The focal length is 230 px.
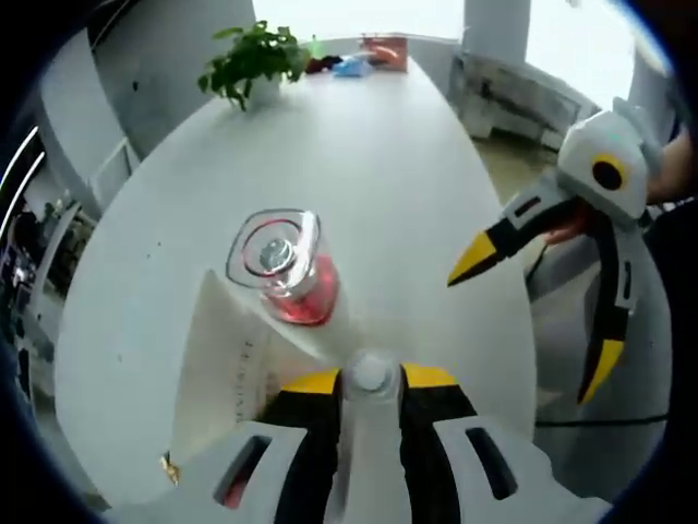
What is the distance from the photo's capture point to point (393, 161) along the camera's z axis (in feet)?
1.247

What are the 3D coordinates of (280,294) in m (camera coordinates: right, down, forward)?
(-0.033, 0.015, 0.100)

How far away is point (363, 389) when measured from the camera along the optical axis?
0.323 ft

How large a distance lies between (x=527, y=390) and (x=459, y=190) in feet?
0.992

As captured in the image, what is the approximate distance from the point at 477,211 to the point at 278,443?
354 millimetres

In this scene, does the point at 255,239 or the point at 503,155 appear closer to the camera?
the point at 255,239

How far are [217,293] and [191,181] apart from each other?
52.8 centimetres

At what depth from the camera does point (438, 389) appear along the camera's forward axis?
0.251 ft

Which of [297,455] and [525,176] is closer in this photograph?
[297,455]

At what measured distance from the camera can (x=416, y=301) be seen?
246 mm

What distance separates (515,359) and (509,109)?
2.305m

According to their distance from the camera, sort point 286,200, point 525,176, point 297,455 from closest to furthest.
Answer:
point 297,455, point 286,200, point 525,176

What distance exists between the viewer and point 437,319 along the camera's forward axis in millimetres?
234

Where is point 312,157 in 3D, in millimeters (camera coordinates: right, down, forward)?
(-79, -195, 403)

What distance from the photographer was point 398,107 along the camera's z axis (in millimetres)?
519

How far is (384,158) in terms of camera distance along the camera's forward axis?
1.262ft

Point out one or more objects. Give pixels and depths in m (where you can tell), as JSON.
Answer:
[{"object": "cap", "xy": [370, 373], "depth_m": 0.102}, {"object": "potted plant", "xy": [254, 60]}]

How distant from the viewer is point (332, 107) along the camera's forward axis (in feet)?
1.780
